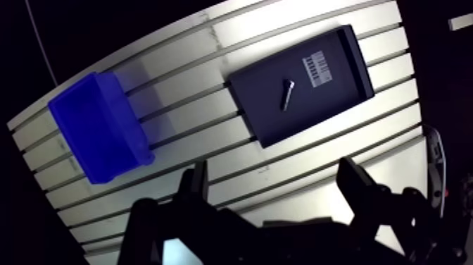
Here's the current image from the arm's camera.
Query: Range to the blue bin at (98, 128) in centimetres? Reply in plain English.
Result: The range from the camera to the blue bin at (98, 128) is 44.0 centimetres.
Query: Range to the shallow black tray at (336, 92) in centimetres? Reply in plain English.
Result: The range from the camera to the shallow black tray at (336, 92) is 41.6 centimetres.
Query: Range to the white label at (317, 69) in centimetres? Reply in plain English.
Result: The range from the camera to the white label at (317, 69) is 40.5 centimetres.
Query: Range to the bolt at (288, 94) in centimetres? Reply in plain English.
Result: The range from the camera to the bolt at (288, 94) is 40.8 centimetres.
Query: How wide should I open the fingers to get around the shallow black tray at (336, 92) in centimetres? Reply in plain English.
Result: The real width of the shallow black tray at (336, 92) is roughly 12.9 centimetres.
